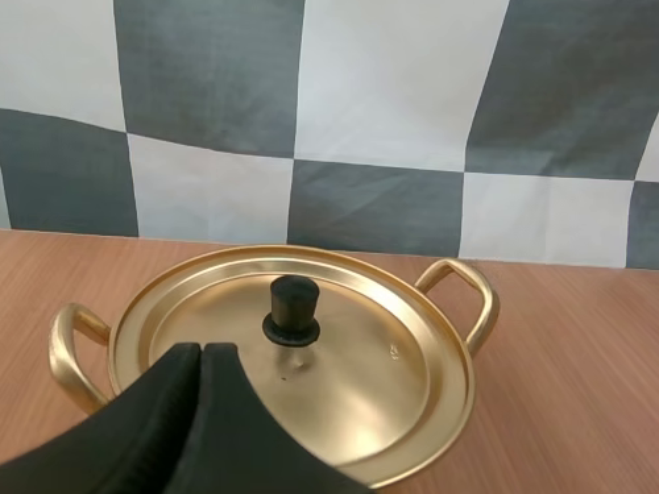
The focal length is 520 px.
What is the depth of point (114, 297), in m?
0.39
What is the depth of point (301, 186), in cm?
45.7
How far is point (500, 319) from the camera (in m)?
0.39
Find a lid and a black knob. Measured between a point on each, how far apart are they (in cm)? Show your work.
Lid: pixel (351, 357), depth ≈ 24.4 cm
Black knob: pixel (293, 327), depth ≈ 24.5 cm
Gap in the image plane ≈ 3.1 cm
Depth gap = 24.5 − 24.4 = 0.1 cm
Total distance = √(gap in the image plane² + depth gap²) = √(3.1² + 0.1²) = 3.1 cm
